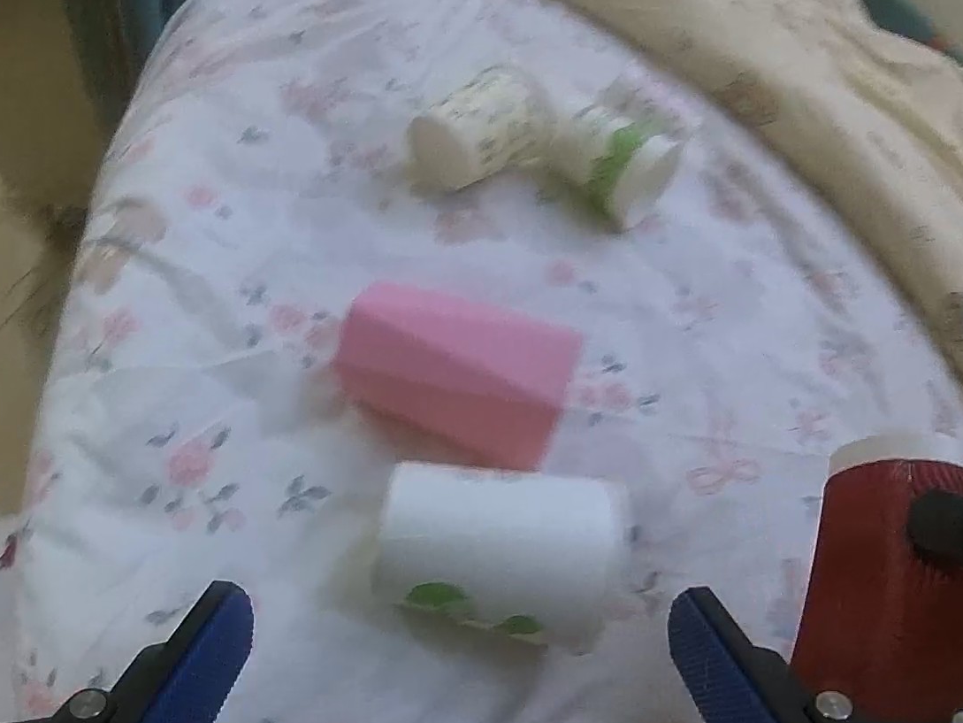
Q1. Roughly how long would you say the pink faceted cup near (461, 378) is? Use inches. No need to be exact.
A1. Roughly 4in

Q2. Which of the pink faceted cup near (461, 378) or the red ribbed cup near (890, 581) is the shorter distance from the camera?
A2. The red ribbed cup

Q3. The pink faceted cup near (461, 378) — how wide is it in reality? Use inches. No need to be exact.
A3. Roughly 2in

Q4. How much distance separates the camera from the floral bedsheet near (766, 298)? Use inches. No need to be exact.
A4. Roughly 14in

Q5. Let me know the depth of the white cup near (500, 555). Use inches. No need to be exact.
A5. Roughly 7in

